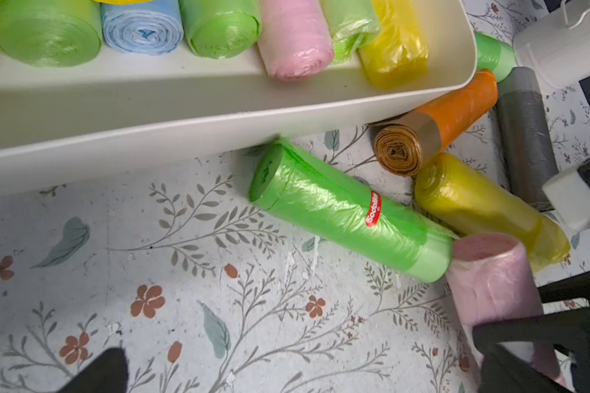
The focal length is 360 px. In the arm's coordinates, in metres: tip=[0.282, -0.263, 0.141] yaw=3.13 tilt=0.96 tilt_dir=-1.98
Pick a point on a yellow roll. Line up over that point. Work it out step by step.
Yellow roll: at (480, 202)
Spot straight below the gripper: (191, 341)
Error right in the picture ≈ 0.205 m
Error up in the picture ≈ 0.090 m
Picture right, in the arm's axes = (cos(yaw), sin(yaw)) = (cos(3.13), sin(3.13)) = (-1.000, 0.012)
Picture up, in the arm's axes = (-sin(yaw), cos(yaw)) = (-0.012, -1.000)
Move = error right * picture right + error up * picture up = 0.205 * (-1.000, 0.012) + 0.090 * (-0.012, -1.000) = (-0.206, -0.088) m
New position = tip + move = (0.282, -0.263) + (-0.206, -0.088) = (0.076, -0.351) m
Length of the move = sqrt((-0.206)^2 + (-0.088)^2) = 0.224 m
Lined up before moving (within 0.02 m)? 0.224 >= 0.02, so no
